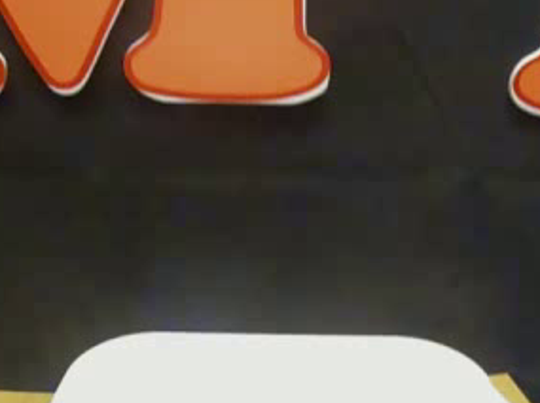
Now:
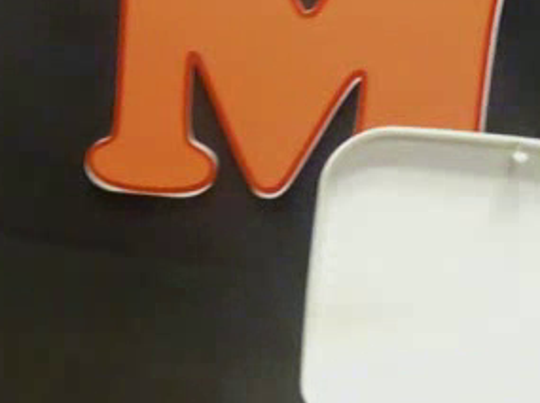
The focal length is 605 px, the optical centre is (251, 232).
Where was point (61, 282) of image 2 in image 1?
out of view
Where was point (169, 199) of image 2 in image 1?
out of view
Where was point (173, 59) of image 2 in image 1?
out of view
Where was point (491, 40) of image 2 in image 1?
out of view
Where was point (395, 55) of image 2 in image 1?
out of view
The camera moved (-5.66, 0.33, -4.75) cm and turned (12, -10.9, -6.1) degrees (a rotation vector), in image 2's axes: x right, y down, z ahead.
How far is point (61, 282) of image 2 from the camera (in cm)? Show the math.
In image 1: out of view, so can't triangulate
Depth by eye ≈ 56.1 cm
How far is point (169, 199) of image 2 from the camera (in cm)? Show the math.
In image 1: out of view, so can't triangulate
Depth by eye ≈ 50.9 cm
